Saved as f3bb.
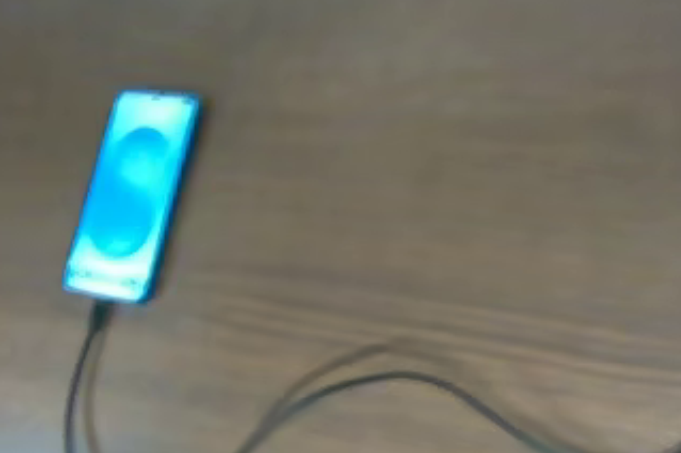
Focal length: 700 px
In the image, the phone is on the left.
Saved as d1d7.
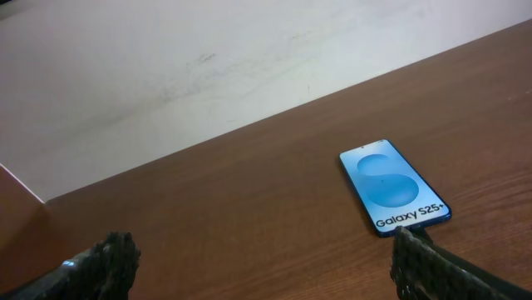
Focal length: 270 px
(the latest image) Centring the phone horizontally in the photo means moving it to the left.
